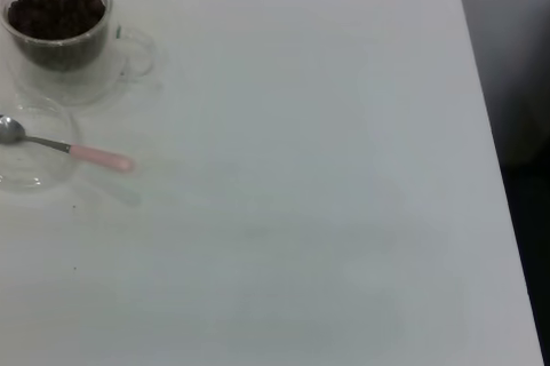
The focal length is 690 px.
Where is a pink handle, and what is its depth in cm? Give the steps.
Pixel: (110, 160)
Edge pixels: (71, 148), (132, 167)
Size in the image = √((132 − 71)² + (167 − 148)²) = 64 px
Real size ≈ 5.1 cm
Distance from the camera = focal length × real size ÷ size in the image = 690 × 5.1 ÷ 64 = 55.0 cm
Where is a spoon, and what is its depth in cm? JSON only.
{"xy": [1, 127], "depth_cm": 56.3}
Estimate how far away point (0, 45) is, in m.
0.611
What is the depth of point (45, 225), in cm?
52.7
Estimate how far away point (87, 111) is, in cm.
58.0
